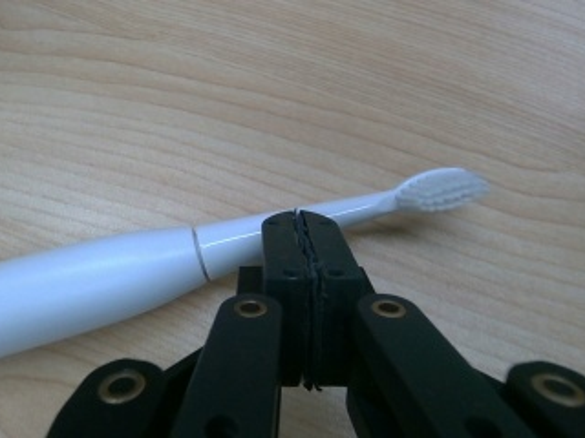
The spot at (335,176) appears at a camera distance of 5.3 inches.
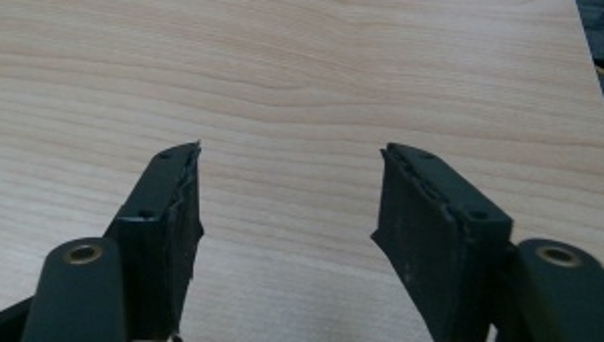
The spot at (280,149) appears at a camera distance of 6.8 inches.
